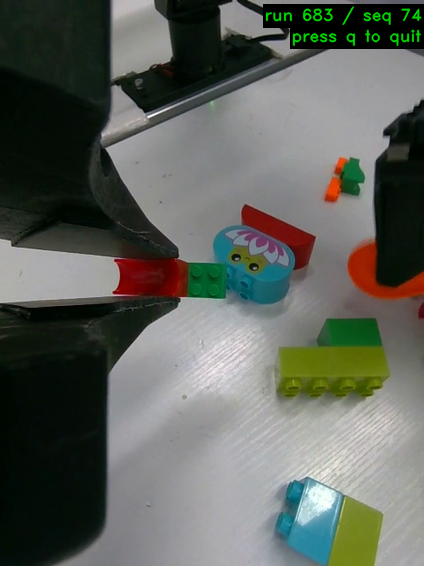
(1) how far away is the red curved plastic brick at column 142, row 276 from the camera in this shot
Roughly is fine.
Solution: ~6 in.
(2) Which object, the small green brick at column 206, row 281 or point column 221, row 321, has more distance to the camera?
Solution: Point column 221, row 321.
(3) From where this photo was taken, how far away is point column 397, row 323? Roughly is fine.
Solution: ~10 in.
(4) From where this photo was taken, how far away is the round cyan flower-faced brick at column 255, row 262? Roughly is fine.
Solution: ~10 in.
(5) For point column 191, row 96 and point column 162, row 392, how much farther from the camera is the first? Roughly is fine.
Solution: ~7 in.
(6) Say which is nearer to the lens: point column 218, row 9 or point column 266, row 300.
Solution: Point column 266, row 300.
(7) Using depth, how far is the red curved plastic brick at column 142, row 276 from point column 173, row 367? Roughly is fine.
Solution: ~4 in.
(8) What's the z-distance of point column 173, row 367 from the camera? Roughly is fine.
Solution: ~10 in.
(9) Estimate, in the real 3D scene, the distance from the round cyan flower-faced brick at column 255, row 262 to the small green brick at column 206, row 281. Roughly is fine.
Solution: ~4 in.
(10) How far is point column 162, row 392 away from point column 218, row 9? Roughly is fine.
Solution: ~17 in.
